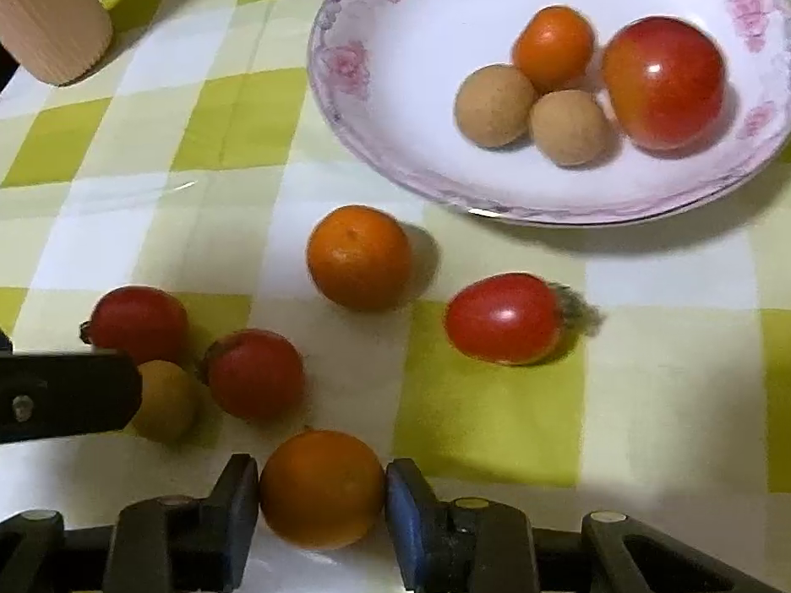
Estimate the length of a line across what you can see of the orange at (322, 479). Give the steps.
Actual size ~ 2.6 cm
Opposite edges: (322, 430), (322, 549)
Size in the image = 549 - 430 = 119 px
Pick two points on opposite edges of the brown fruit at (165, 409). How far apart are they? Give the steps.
Actual size ~ 2.6 cm
Opposite edges: (160, 443), (174, 364)
Size in the image = sqrt((174 - 160)**2 + (443 - 364)**2) = 80 px
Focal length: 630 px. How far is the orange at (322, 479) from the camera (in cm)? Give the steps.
Depth = focal length * actual size / size in the image = 630 * 2.6 / 119 = 13.8 cm
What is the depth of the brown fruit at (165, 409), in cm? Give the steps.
Depth = focal length * actual size / size in the image = 630 * 2.6 / 80 = 20.5 cm
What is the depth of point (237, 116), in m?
0.262
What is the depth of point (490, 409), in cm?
17.7
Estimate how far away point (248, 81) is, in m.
0.270
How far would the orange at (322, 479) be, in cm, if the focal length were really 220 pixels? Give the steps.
Depth = focal length * actual size / size in the image = 220 * 2.6 / 119 = 4.8 cm
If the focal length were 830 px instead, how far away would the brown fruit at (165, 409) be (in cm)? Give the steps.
Depth = focal length * actual size / size in the image = 830 * 2.6 / 80 = 27.0 cm
